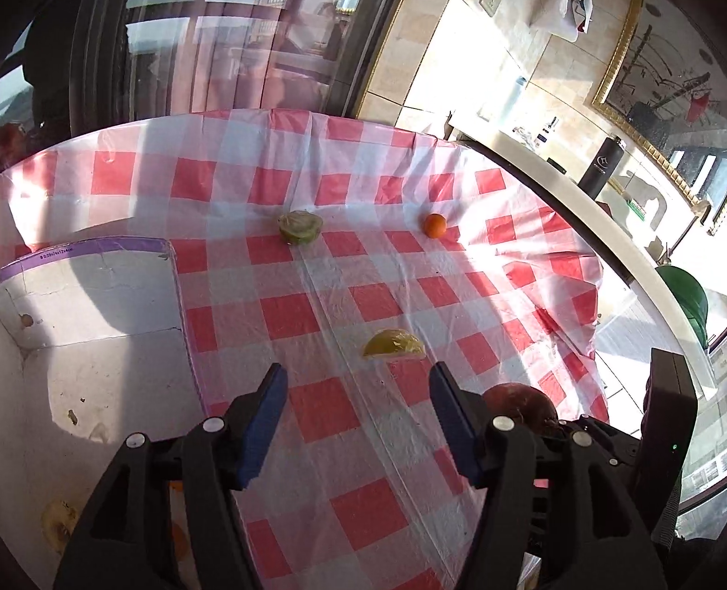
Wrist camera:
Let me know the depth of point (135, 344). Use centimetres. 21.9 centimetres
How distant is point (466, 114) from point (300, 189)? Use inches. 20.5 inches
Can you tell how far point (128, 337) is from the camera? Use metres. 0.219 metres
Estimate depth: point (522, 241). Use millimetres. 471 millimetres
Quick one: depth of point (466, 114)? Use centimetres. 60.6 centimetres
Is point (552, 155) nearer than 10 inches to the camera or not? nope
